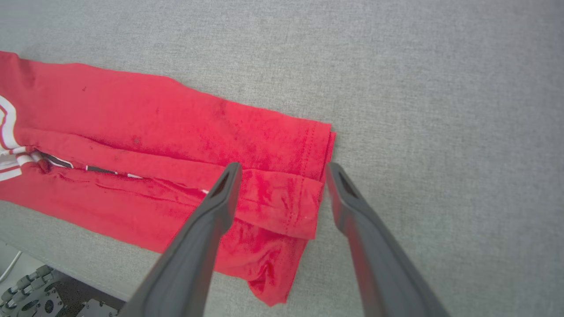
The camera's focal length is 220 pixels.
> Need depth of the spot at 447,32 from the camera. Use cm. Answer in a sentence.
The spot at 447,32 is at a depth of 17.7 cm.
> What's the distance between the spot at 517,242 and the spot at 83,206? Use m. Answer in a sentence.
A straight line from the spot at 517,242 to the spot at 83,206 would be 0.344 m long.
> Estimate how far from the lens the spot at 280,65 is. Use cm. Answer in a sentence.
The spot at 280,65 sits 19.2 cm from the camera.
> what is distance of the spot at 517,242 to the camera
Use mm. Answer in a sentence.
Along the camera's viewing axis, the spot at 517,242 is 138 mm out.
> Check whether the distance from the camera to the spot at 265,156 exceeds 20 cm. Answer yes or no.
no
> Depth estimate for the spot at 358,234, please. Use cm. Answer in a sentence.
From where the picture was taken, the spot at 358,234 is about 7.4 cm away.
